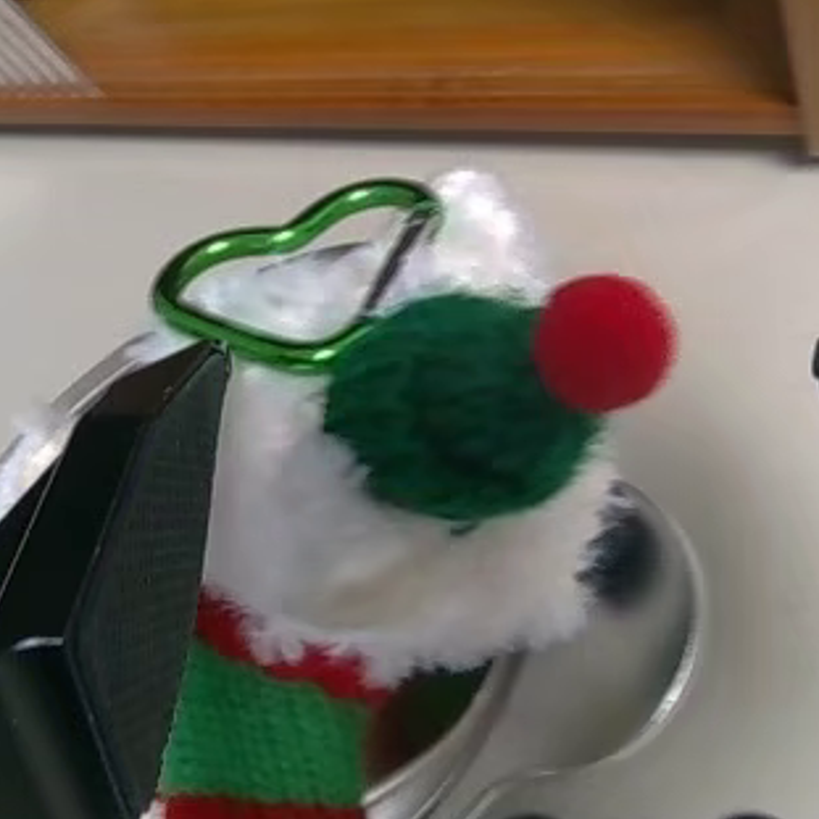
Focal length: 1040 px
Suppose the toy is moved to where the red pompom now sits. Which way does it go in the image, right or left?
right
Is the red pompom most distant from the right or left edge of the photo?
left
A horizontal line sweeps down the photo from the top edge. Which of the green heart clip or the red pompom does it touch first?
the green heart clip
